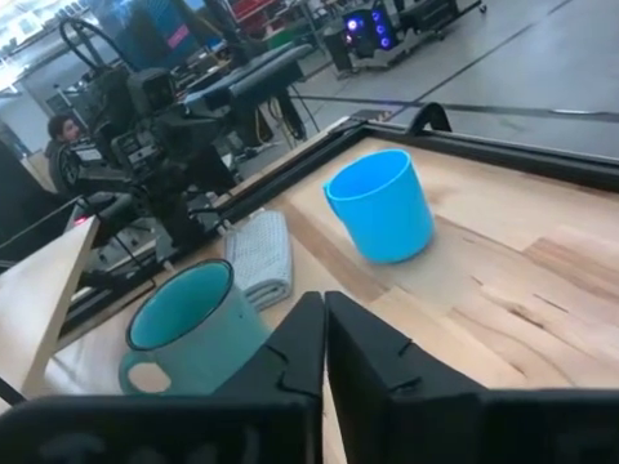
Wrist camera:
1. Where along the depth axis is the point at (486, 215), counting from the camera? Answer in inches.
16.9
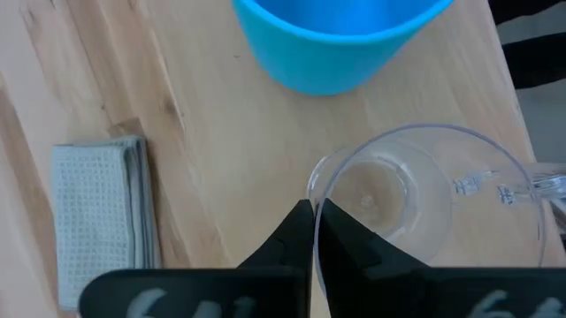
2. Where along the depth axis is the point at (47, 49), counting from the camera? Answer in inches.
12.8
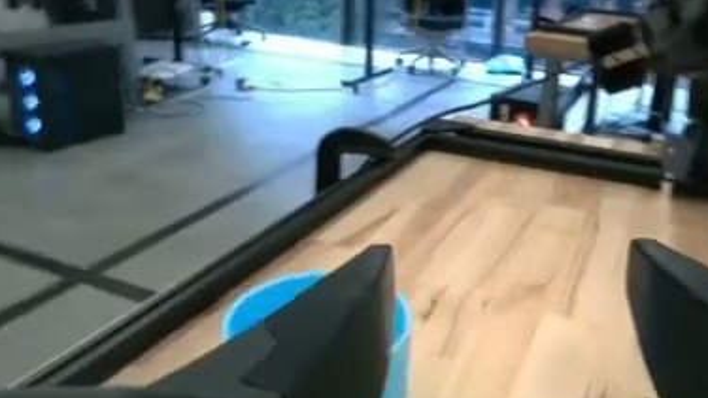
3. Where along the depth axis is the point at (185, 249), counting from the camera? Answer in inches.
93.1
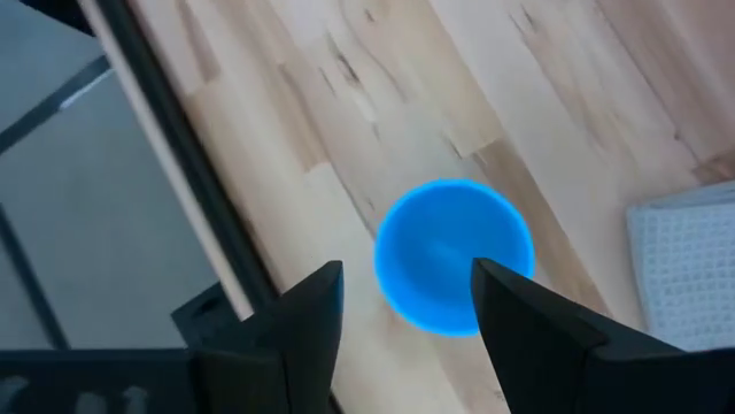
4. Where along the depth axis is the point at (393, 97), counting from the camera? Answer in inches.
11.8
